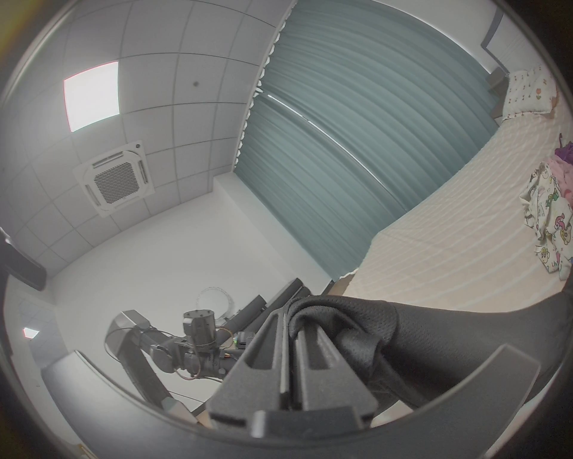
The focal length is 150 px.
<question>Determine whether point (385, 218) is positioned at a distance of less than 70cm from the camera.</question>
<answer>No</answer>
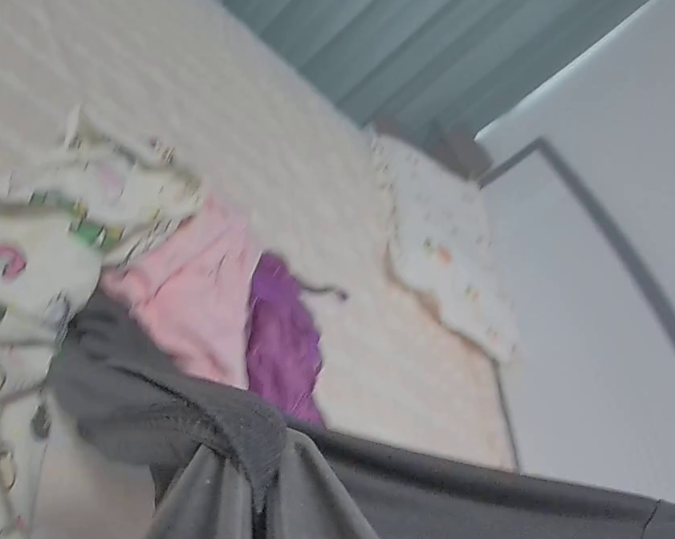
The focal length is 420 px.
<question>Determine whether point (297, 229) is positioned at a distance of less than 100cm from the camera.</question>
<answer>Yes</answer>
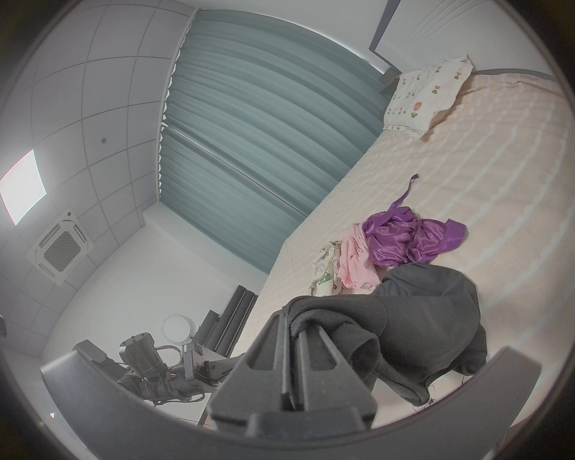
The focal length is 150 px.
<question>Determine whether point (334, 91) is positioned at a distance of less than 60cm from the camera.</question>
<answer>No</answer>
